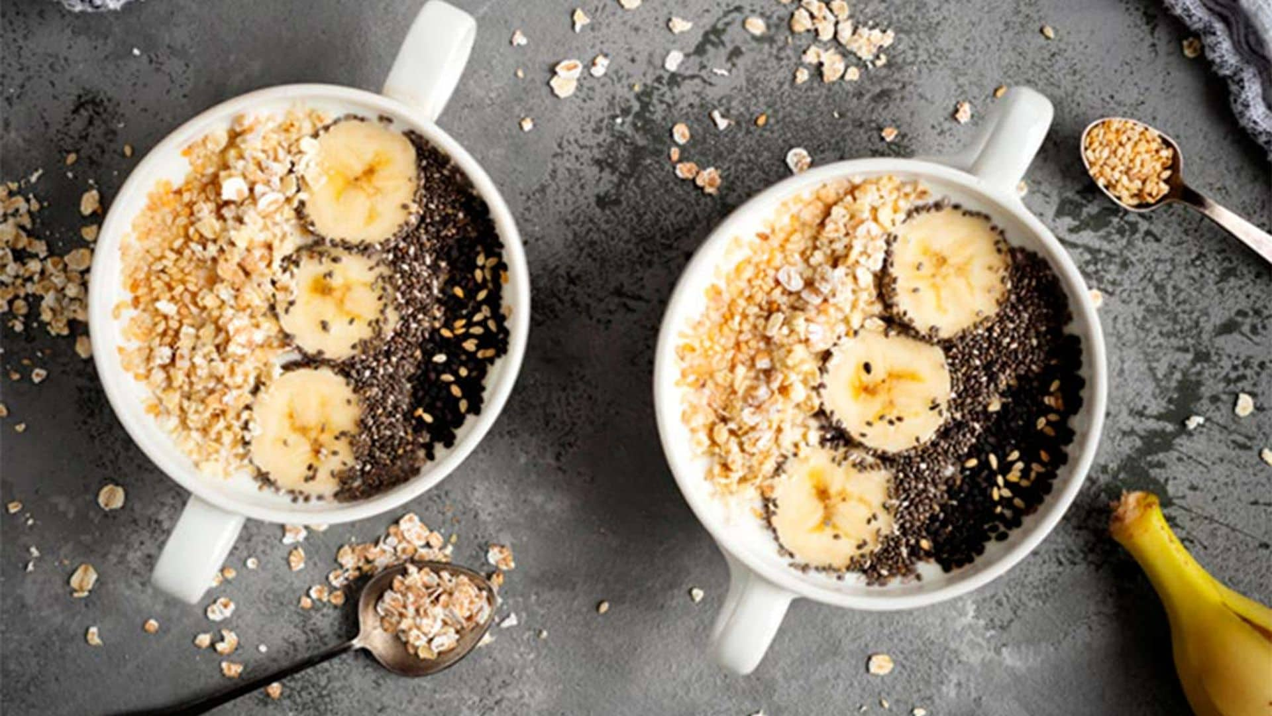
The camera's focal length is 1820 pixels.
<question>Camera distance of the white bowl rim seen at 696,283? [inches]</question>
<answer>around 19.5 inches</answer>
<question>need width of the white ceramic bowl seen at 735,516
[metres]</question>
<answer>around 0.122 metres</answer>
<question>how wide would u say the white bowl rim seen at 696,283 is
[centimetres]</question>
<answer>around 12.3 centimetres</answer>
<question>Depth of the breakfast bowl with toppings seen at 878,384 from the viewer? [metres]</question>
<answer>around 0.505 metres</answer>
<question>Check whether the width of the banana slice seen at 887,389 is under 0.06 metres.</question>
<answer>yep</answer>
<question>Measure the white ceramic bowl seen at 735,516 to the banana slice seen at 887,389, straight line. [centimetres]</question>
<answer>around 5.5 centimetres</answer>
